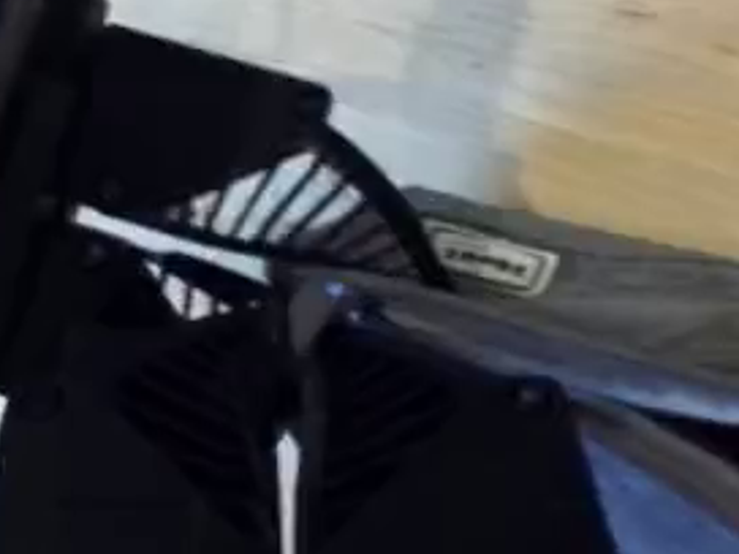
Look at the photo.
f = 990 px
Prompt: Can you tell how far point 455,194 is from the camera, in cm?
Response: About 33.3 cm.

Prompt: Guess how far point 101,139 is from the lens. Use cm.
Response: About 21.0 cm.

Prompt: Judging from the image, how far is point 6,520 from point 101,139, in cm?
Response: About 11.1 cm.

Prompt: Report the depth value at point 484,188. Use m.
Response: About 0.329 m.

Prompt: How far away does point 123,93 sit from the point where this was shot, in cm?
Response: About 20.9 cm.

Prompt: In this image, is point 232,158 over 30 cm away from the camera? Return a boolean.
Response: False

